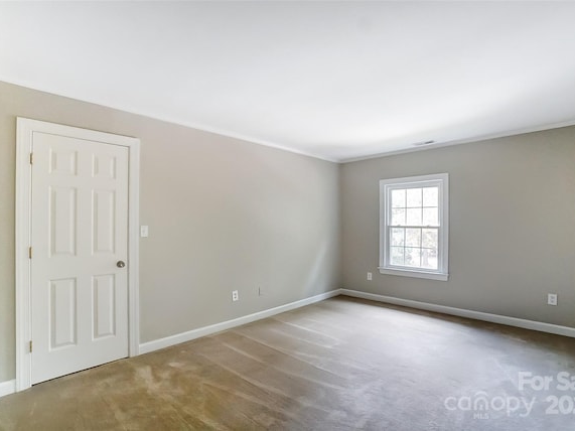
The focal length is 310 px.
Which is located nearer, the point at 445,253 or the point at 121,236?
the point at 121,236

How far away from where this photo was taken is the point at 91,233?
2890mm

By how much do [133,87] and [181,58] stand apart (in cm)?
73

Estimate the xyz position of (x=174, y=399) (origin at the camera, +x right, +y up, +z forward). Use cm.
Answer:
(-83, -136, 236)

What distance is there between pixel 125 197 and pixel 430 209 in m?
4.01

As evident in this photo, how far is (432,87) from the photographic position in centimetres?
254

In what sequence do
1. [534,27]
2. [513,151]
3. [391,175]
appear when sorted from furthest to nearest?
[391,175] > [513,151] > [534,27]

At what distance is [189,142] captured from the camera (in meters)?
3.57

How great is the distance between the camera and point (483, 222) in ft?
13.2

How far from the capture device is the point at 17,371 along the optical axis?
8.22 ft

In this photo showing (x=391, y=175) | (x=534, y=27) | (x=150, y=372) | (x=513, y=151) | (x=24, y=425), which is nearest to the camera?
(x=534, y=27)

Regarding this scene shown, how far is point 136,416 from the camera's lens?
2169 millimetres

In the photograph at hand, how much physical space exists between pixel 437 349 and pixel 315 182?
300cm

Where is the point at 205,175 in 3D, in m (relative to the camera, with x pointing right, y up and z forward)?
(-0.95, 0.47, 3.71)

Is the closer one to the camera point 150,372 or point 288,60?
point 288,60

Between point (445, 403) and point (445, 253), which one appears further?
point (445, 253)

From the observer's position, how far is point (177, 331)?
3.43m

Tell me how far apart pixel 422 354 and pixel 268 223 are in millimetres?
2471

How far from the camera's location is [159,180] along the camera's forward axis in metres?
3.32

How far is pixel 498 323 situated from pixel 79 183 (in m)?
4.90

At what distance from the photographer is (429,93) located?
8.73 feet

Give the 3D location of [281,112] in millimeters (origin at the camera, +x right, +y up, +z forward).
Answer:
(-57, 1051, 3191)

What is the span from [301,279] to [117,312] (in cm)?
261
